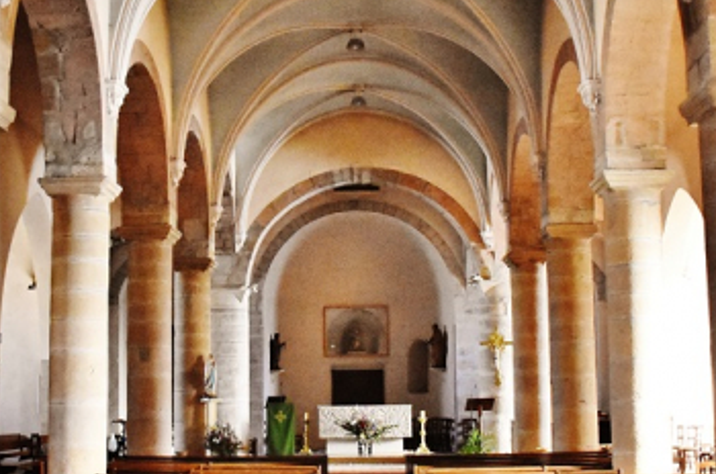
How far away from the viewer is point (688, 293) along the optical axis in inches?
754

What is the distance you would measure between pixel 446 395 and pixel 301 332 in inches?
179

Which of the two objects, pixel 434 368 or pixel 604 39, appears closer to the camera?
pixel 604 39

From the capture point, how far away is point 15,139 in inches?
611

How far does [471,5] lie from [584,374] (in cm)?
523

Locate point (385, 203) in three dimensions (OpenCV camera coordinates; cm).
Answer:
(67, -82, 2849)

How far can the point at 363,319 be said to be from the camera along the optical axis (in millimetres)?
32353

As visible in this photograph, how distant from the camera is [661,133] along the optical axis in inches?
474

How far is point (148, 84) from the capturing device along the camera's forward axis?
1504 centimetres

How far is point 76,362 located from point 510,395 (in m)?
15.2

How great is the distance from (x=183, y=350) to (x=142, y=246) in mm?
4337

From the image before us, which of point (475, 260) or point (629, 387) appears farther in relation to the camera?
point (475, 260)

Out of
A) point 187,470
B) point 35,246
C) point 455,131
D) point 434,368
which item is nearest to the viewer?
point 187,470

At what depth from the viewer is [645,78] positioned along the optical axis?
12.0m

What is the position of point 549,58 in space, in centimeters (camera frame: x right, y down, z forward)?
(254, -239, 1563)

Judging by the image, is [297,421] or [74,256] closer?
[74,256]

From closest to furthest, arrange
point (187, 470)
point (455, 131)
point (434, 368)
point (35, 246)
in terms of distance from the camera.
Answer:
1. point (187, 470)
2. point (35, 246)
3. point (455, 131)
4. point (434, 368)

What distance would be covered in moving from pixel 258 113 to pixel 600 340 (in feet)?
41.1

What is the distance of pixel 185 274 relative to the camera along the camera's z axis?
66.9 feet

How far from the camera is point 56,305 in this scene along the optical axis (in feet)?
39.7

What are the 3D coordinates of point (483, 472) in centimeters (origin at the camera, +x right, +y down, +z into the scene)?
(121, 229, 1125)

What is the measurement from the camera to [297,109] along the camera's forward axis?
2294 cm

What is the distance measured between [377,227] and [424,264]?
1661 millimetres
